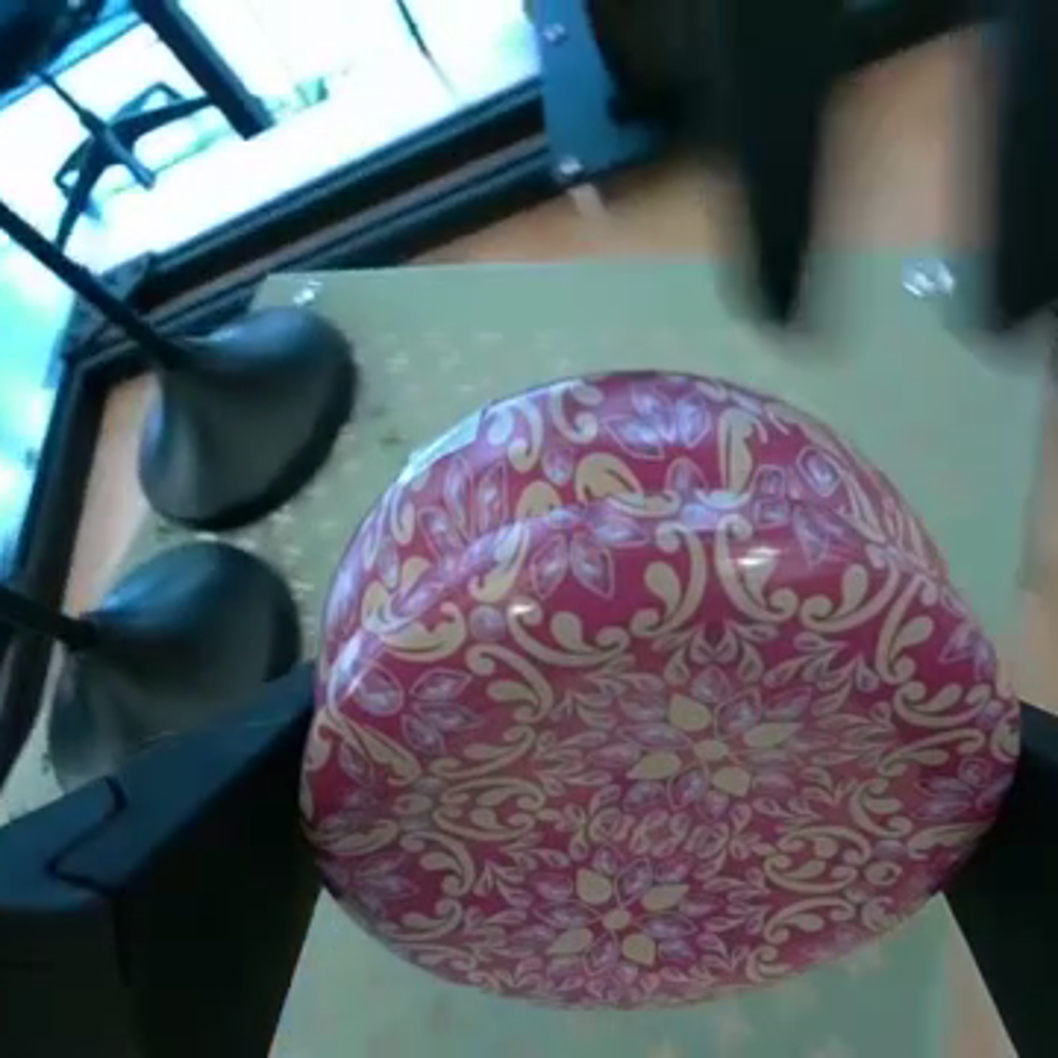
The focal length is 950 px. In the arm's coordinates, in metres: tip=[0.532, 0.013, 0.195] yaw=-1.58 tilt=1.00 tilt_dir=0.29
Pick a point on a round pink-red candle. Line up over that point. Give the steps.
Round pink-red candle: pixel (665, 653)
Spot straight below the gripper: (622, 704)
Offset right in the image ~ 0.015 m
Offset up in the image ~ -0.012 m, ignoring height (the point only appears above the landing spot because of the viewpoint)
Image right, in the arm's axes = (cos(yaw), sin(yaw)) = (cos(-1.58), sin(-1.58)) = (-0.009, -1.000)
Image up, in the arm's axes = (-sin(yaw), cos(yaw)) = (1.000, -0.009)
Move = offset right * image right + offset up * image up = 0.015 * (-0.009, -1.000) + (-0.012) * (1.000, -0.009) = (-0.012, -0.015) m
Goal = tip + move = (0.532, 0.013) + (-0.012, -0.015) = (0.520, -0.002) m
Distance to move = sqrt((-0.012)**2 + (-0.015)**2) = 0.019 m
Lined up already (within 0.02 m)? 0.019 < 0.02, so yes
